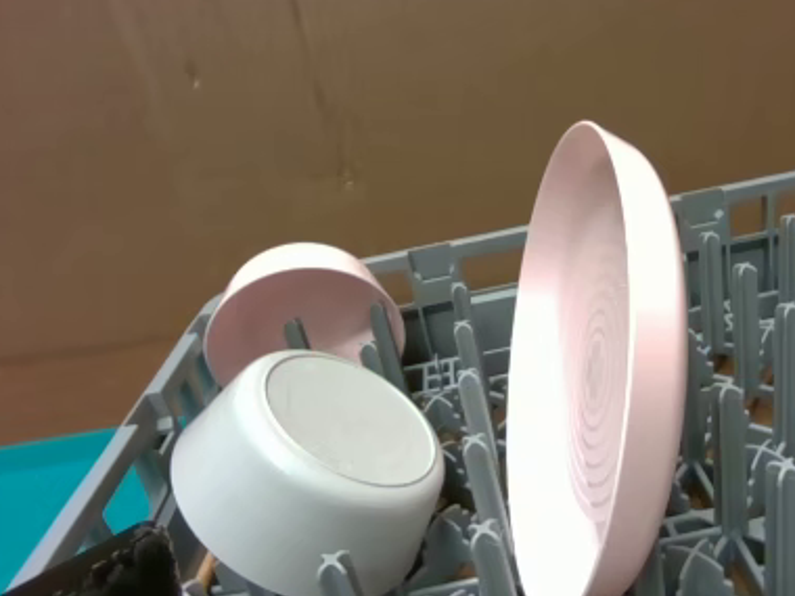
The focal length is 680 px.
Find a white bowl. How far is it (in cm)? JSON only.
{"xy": [306, 465], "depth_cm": 25.6}
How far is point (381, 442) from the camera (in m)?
0.293
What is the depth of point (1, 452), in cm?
49.7
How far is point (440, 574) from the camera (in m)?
0.325
